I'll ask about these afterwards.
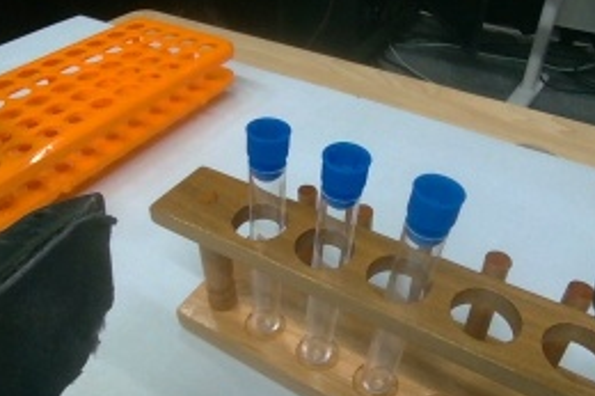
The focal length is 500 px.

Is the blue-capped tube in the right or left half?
right
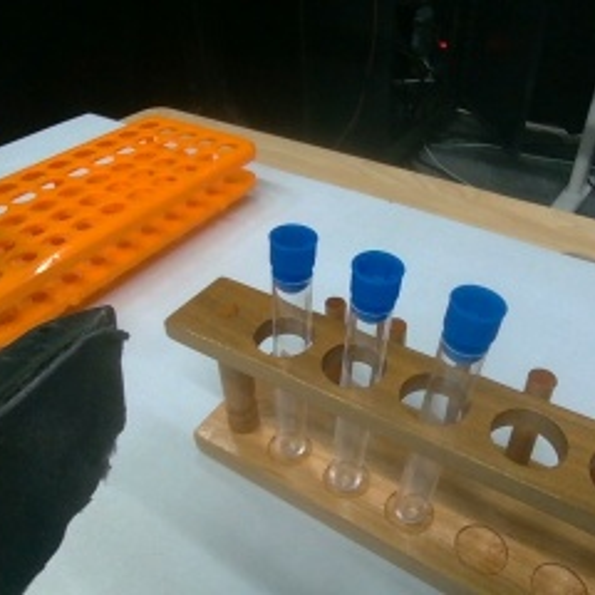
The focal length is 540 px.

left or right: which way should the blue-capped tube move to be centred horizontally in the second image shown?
left
